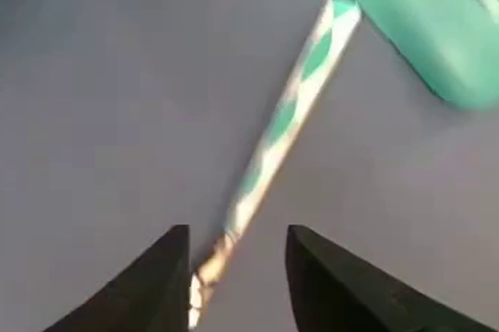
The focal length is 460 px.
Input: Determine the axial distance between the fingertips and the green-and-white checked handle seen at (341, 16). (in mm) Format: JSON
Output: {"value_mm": 139}
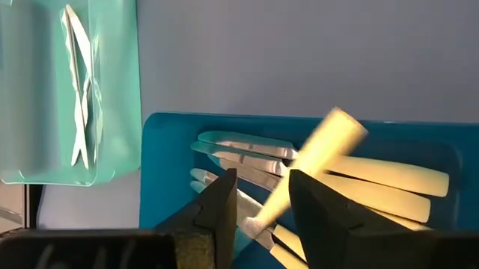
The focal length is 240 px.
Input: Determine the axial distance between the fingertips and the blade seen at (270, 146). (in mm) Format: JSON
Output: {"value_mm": 103}
